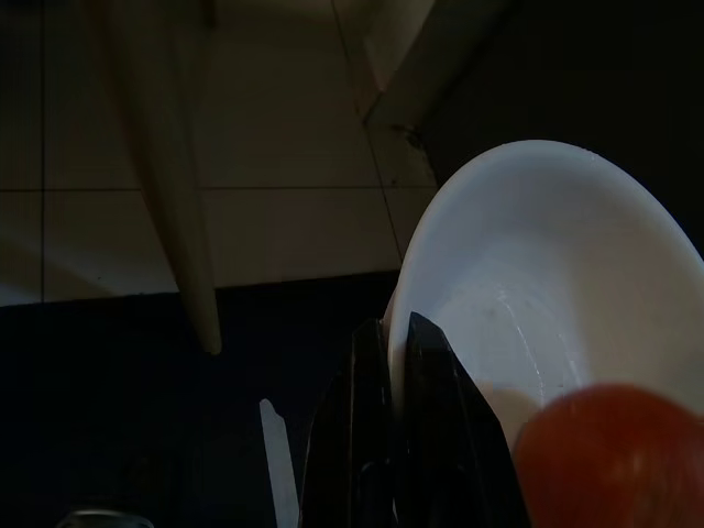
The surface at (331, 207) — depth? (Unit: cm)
In camera coordinates, the surface at (331, 207) has a depth of 83.8 cm.
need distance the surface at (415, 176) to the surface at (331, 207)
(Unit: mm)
distance from the surface at (415, 176) to the surface at (331, 207) is roughly 212 mm
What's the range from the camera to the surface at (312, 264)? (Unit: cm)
Relative to the camera, the surface at (312, 264) sits at a depth of 78.9 cm.
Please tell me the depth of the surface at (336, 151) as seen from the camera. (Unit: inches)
The distance between the lens and the surface at (336, 151) is 34.7 in.
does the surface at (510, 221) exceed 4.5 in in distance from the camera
yes
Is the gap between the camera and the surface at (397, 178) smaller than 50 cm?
no
